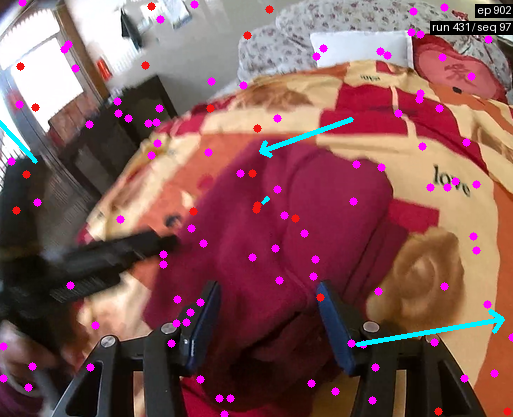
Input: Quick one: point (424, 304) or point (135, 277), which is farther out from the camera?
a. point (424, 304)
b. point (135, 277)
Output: b. point (135, 277)
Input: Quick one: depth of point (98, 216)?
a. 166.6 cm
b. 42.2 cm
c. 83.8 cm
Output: b. 42.2 cm
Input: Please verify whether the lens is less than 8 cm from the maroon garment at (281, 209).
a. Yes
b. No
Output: b. No
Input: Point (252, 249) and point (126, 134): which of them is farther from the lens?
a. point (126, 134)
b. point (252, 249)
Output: a. point (126, 134)
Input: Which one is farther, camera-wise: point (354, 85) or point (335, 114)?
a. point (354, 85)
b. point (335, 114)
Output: a. point (354, 85)
